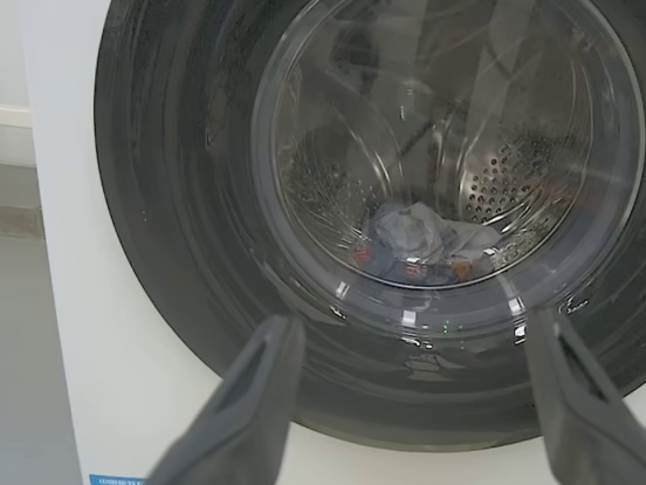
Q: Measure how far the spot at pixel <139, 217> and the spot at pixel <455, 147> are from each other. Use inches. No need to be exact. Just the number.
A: 9
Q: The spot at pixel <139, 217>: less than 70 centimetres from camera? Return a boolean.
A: True
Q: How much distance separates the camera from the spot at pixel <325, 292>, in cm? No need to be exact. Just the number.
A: 45
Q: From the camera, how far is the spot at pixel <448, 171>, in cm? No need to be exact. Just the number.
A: 44
